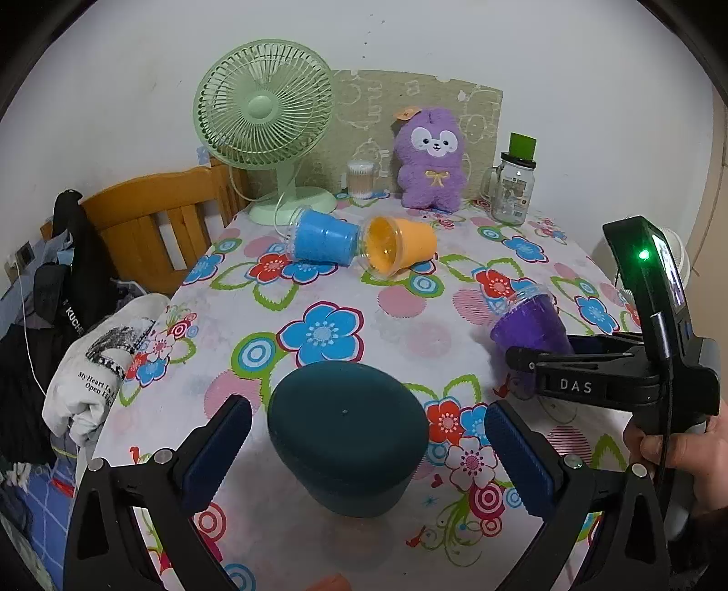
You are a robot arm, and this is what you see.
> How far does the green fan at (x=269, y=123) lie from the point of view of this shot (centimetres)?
Roughly 30.2 cm.
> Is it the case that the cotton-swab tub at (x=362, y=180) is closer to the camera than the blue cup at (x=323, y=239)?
No.
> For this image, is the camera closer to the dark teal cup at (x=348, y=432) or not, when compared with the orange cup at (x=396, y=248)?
Yes.
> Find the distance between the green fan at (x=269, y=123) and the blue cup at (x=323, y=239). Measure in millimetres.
Roughly 196 mm.
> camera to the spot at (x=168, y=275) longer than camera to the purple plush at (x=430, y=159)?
Yes.
